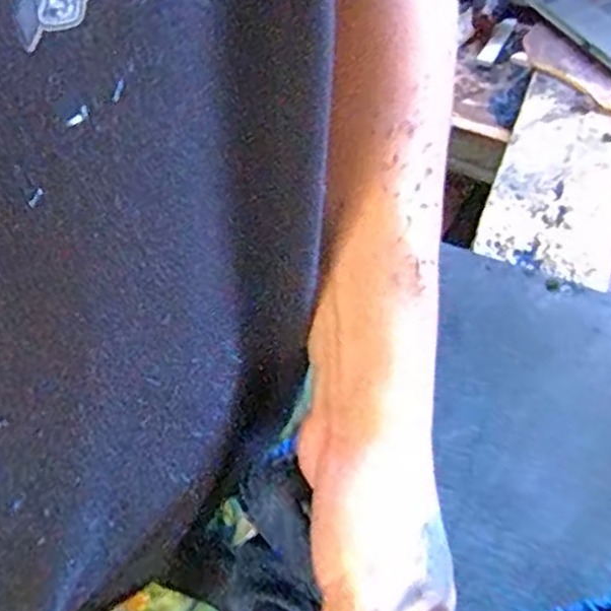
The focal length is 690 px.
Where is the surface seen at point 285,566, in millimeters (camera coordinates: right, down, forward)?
(-10, 116, 328)

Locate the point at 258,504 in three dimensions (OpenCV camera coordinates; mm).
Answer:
(-24, 95, 347)

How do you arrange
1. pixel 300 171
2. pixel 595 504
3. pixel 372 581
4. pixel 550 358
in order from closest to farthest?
pixel 300 171
pixel 372 581
pixel 595 504
pixel 550 358

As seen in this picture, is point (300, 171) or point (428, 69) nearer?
point (300, 171)

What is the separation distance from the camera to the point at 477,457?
0.39 m

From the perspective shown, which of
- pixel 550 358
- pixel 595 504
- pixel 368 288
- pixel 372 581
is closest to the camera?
pixel 372 581

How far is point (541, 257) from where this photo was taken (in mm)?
481

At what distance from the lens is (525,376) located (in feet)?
1.36

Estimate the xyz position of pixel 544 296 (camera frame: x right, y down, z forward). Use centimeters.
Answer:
(15.0, -0.7, 44.6)

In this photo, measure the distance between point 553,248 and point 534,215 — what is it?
0.109ft

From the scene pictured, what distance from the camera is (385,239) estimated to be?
0.30 meters

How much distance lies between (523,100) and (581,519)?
349mm

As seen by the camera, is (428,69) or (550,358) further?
(550,358)

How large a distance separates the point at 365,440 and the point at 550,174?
1.032 feet

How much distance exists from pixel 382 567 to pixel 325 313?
0.347ft

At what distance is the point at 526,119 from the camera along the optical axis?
557 mm

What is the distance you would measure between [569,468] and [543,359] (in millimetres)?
64

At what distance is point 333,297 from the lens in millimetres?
316

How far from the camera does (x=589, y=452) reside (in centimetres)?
39.0

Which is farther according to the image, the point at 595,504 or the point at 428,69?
the point at 595,504

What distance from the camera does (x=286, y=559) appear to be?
32.8cm

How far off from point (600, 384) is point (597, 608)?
12.0 cm

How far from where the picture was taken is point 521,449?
1.286 feet
